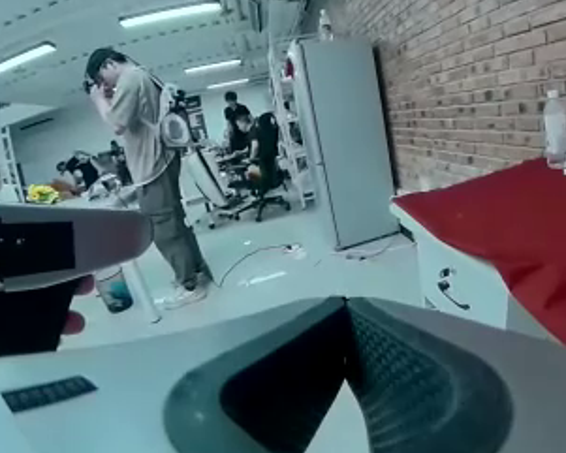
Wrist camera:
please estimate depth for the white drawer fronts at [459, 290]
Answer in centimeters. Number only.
53.8
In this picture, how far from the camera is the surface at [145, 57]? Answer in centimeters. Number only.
414.2
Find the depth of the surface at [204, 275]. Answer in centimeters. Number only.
195.0
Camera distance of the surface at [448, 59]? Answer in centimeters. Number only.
99.8
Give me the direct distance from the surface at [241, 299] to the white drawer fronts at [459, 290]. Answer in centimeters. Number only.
146.3
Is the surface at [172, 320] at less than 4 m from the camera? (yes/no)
Yes
